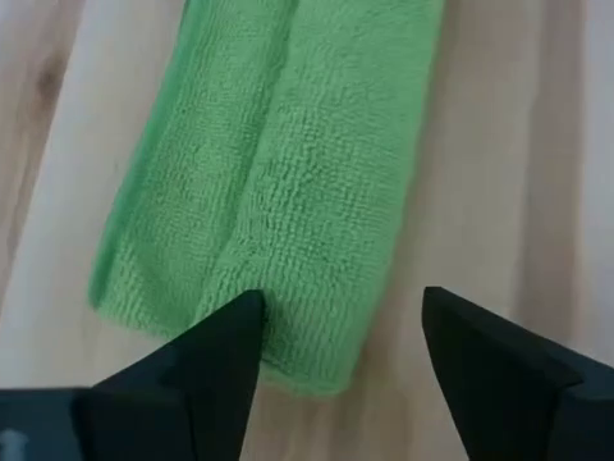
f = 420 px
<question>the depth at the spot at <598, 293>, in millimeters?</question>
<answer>Its depth is about 119 mm.</answer>
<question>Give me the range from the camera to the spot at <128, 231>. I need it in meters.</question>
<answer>Estimated at 0.12 m.</answer>
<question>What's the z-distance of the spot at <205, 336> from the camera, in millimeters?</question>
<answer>Depth: 76 mm.</answer>
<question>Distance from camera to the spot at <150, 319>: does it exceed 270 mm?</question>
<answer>No.</answer>
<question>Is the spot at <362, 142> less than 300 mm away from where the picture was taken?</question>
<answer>Yes.</answer>
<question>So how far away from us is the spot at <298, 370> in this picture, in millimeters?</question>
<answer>Around 110 mm.</answer>
